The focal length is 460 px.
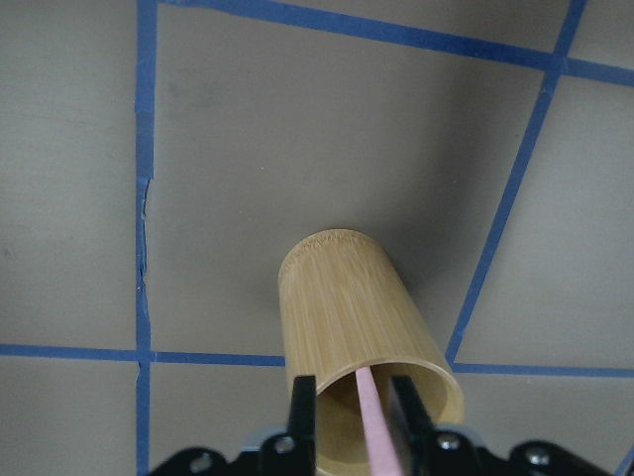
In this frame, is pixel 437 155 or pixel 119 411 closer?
pixel 437 155

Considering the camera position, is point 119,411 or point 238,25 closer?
point 238,25

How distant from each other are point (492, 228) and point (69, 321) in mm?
300

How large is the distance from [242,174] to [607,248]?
27.6cm

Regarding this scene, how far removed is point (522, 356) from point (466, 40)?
10.23 inches

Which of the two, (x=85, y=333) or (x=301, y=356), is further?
(x=85, y=333)

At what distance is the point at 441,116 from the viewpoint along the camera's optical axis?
0.283 metres

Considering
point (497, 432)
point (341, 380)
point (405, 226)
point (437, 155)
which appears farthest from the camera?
point (497, 432)

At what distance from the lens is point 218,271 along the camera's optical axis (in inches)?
12.28

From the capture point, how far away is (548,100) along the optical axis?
0.287 meters

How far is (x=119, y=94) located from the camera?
0.833 feet

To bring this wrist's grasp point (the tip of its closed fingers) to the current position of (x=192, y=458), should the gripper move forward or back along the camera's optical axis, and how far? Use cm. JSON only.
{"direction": "back", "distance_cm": 5.7}

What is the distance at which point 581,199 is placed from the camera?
0.323m

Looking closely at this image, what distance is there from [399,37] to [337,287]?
0.144 m

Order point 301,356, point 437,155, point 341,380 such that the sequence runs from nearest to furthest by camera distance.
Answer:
point 301,356
point 341,380
point 437,155

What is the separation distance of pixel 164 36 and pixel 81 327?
20.3 cm

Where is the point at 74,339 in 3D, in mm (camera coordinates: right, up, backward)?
(-171, -71, -322)

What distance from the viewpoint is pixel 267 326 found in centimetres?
33.8

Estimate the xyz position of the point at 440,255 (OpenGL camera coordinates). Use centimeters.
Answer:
(8.7, -1.2, -33.0)

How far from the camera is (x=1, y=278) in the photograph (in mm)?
294

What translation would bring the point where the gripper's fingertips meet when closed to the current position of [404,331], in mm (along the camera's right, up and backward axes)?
(29, 13, -58)

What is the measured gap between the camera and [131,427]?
36.7 centimetres

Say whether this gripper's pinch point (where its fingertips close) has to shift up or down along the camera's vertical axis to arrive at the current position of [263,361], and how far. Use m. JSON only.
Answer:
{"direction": "down", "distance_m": 0.037}

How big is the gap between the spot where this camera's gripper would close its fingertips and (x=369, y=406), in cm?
2.0

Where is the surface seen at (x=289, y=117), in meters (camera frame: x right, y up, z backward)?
(-0.017, 0.071, -0.271)

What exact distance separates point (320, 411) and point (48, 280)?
0.640ft

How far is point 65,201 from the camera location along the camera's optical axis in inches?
10.92
